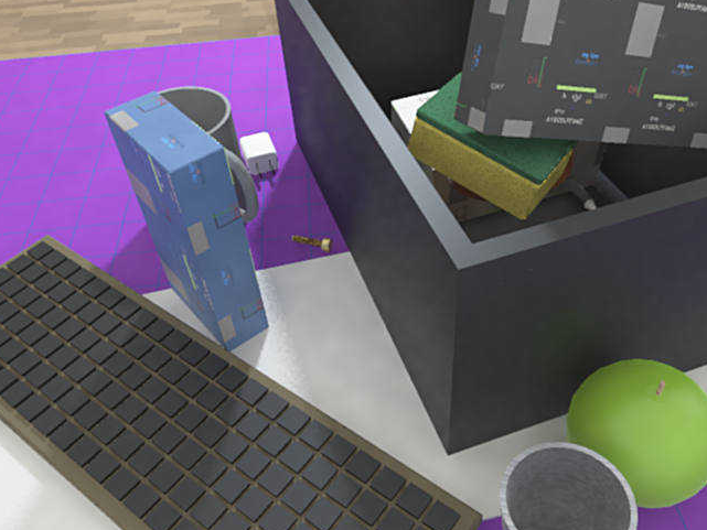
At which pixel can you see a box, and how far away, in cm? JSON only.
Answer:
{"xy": [191, 215], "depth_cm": 41.1}

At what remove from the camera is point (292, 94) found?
0.63 metres

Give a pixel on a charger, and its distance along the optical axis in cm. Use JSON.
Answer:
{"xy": [259, 153], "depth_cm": 64.5}

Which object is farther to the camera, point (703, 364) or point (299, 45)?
point (299, 45)

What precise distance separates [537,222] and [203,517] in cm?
35.4

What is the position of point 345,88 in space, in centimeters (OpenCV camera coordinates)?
(-0.5, -11.1, 42.8)

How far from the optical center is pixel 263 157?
64.6 centimetres

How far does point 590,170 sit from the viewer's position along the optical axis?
0.58 metres

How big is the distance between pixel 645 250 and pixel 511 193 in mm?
93

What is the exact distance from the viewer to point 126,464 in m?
0.43

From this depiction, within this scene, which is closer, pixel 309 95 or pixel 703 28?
pixel 703 28

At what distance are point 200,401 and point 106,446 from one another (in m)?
0.06

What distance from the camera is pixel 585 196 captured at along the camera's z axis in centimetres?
57.9

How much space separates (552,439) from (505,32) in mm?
252

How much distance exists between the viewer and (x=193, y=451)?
0.43 m

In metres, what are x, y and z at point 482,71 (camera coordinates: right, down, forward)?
(0.072, -0.108, 0.375)

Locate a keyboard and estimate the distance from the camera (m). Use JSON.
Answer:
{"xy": [194, 443], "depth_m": 0.433}

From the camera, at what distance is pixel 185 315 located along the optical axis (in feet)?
1.74

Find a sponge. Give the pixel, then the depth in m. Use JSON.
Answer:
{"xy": [486, 157], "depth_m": 0.407}

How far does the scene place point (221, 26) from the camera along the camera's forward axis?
95.68 inches

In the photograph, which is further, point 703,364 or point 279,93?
point 279,93
